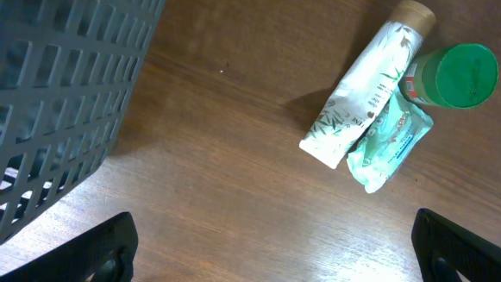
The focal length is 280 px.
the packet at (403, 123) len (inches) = 5
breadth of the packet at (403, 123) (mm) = 59
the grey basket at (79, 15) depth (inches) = 7
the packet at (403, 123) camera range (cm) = 32
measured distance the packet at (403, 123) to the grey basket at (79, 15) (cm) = 32
